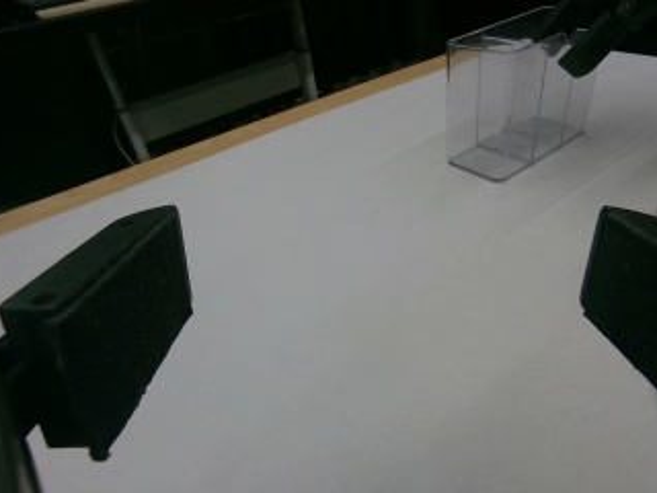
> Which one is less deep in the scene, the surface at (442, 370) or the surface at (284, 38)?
surface at (442, 370)
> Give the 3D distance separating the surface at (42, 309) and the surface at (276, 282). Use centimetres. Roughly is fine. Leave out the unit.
24
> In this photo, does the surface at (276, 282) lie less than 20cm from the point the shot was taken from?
no
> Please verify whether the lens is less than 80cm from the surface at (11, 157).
no
